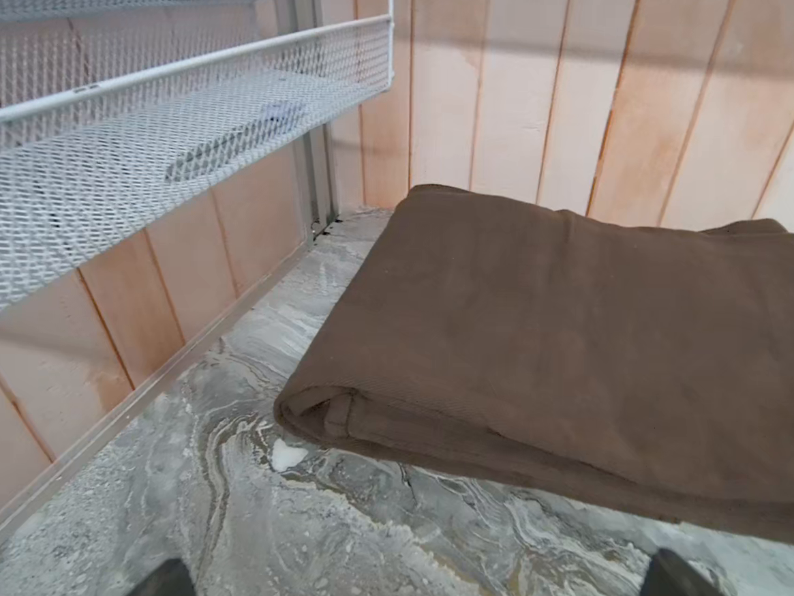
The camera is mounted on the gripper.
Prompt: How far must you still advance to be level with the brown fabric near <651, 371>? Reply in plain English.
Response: To be level with the brown fabric near <651, 371>, the gripper must still advance 16.9 centimetres.

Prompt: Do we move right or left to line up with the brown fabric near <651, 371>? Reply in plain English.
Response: Aligning the TCP with the brown fabric near <651, 371> requires a shift to the right.

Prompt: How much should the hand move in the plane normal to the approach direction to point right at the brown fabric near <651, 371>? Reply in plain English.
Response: To line the gripper up with the brown fabric near <651, 371> in its own frame, it should move 14.3 centimetres to the right and 6.3 centimetres down.

